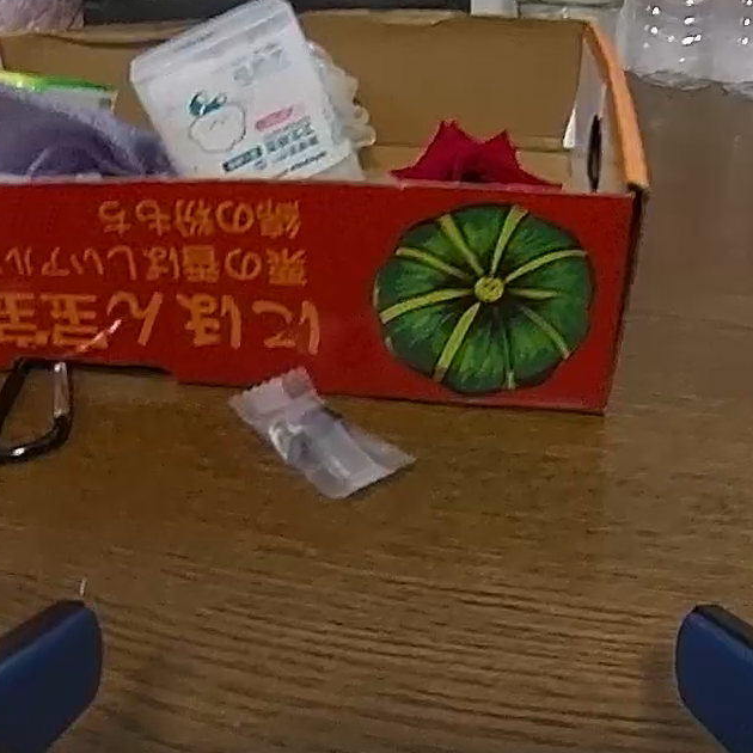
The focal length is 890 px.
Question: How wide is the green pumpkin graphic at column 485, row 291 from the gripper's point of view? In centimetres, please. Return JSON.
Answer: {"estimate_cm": 5.7}

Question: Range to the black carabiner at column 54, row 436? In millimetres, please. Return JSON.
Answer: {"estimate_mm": 250}

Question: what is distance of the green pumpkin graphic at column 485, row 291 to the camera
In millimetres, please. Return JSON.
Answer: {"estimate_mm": 235}

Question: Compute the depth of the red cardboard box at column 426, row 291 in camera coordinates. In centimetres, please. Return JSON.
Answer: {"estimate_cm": 23.8}

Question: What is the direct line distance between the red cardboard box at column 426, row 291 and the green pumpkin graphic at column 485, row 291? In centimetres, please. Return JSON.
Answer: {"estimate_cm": 1.6}

